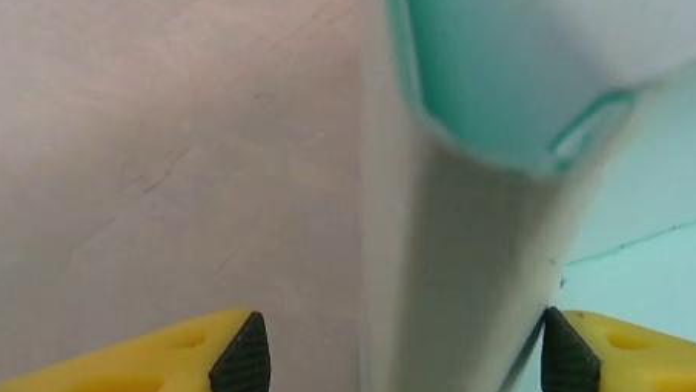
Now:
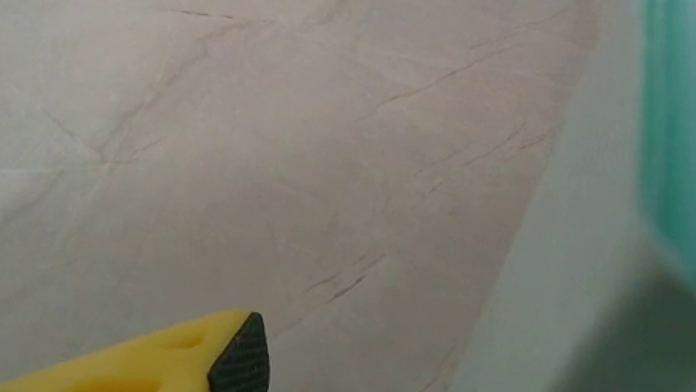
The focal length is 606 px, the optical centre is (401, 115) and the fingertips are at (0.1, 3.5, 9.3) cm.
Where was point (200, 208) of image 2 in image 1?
[3, 136]
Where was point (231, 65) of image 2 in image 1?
out of view
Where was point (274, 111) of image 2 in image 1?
[75, 29]
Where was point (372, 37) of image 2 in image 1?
out of view
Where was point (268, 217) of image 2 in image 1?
[74, 132]
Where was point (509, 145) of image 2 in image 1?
[314, 23]
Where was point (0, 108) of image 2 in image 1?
out of view
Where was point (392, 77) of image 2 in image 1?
out of view
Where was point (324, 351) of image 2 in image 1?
[137, 241]
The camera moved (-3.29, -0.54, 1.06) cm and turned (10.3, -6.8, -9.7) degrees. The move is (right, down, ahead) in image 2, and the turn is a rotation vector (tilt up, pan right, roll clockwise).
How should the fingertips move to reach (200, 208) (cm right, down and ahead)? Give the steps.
Match in image 1: (3, 136)
Lens distortion: small
Corrected for the turn = (3, 136) rotated by (-10.3, 6.8, 9.7) degrees = (88, 183)
Shift in x = 88 - 200 = -112 px
Pixels from centre = 88 - 401 = -313 px
Depth = (focal length * move right - pixels from centre * move ahead) / shift = (606 * (-3.29) - (-313) * 1.06) / (-112) = (-1993.74 - (-331.78)) / (-112) = -1661.96 / (-112) = 14.8 cm
Right of the camera = (x - centre x) * depth / focal length = (200 - 401) * 14.8 / 606 = -4.9 cm
Down from the camera = (y - centre y) * depth / focal length = (208 - 115) * 14.8 / 606 = 2.3 cm
From the fingertips = (right, down, depth) - fingertips = (-4.9, 2.3, 14.8) - (0.1, 3.5, 9.3) = (-5.0, -1.2, 5.5) cm
If I closed now, would that point be between the fingertips? no
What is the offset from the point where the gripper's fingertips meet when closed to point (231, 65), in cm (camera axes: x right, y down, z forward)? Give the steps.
Match in image 1: out of view, so can't triangulate
Depth ~ 18.5 cm
Right of the camera = (x - centre x) * depth / focal length = (231 - 401) * 18.5 / 606 = -5.2 cm
Down from the camera = (y - centre y) * depth / focal length = (65 - 115) * 18.5 / 606 = -1.5 cm
From the fingertips = (right, down, depth) - fingertips = (-5.2, -1.5, 18.5) - (0.1, 3.5, 9.3) = (-5.3, -5.0, 9.2) cm
If I closed now, would that point be between the fingertips? no
